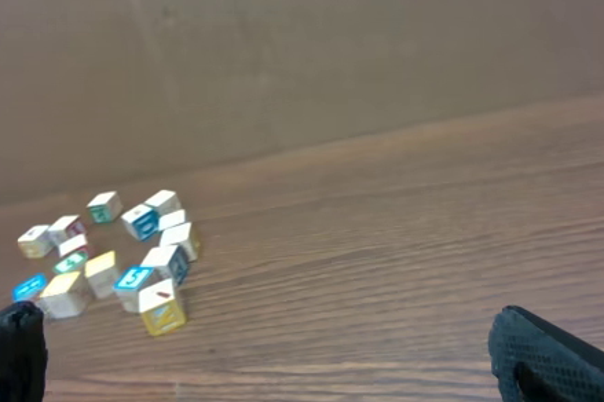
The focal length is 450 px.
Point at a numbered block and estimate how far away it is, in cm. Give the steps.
Pixel: (66, 296)
Edges: (56, 275), (75, 315)
Span in the image = sqrt((75 - 56)**2 + (315 - 275)**2) = 44 px
Real span ~ 4.6 cm
Depth = focal length * real span / span in the image = 450 * 4.6 / 44 = 47.0 cm
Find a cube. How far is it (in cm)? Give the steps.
Pixel: (164, 317)
Edges: (152, 284), (169, 331)
Span in the image = sqrt((169 - 152)**2 + (331 - 284)**2) = 50 px
Real span ~ 4.2 cm
Depth = focal length * real span / span in the image = 450 * 4.2 / 50 = 37.8 cm
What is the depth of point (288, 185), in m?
0.559
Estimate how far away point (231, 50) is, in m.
0.608
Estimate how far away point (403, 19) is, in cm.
54.8
